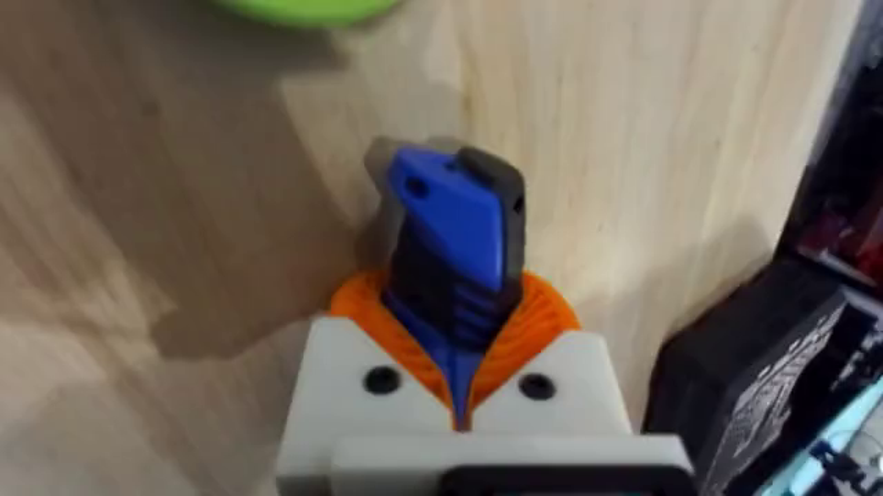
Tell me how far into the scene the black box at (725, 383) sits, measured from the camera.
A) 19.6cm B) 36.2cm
B
